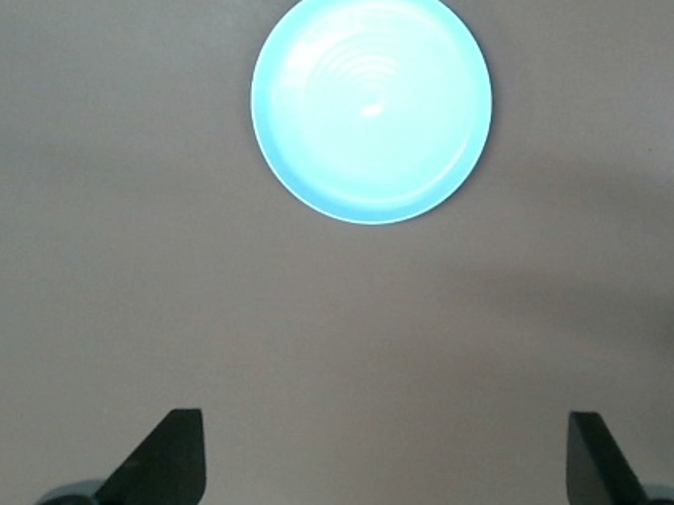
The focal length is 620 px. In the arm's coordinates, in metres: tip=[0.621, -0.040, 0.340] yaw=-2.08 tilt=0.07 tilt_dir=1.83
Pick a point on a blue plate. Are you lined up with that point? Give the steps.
Blue plate: pixel (372, 101)
Going straight down, the gripper lands at: (432, 231)
Gap right in the picture ≈ -0.045 m
Gap up in the picture ≈ 0.107 m
Picture right, in the arm's axes = (cos(yaw), sin(yaw)) = (cos(-2.08), sin(-2.08)) = (-0.487, -0.873)
Picture up, in the arm's axes = (-sin(yaw), cos(yaw)) = (0.873, -0.487)
Move = gap right * picture right + gap up * picture up = -0.045 * (-0.487, -0.873) + 0.107 * (0.873, -0.487) = (0.115, -0.013) m
Target = tip + move = (0.621, -0.040) + (0.115, -0.013) = (0.736, -0.053) m
Distance to move = sqrt(0.115^2 + (-0.013)^2) = 0.116 m
Lined up (within 0.02 m)? 0.116 >= 0.02, so no
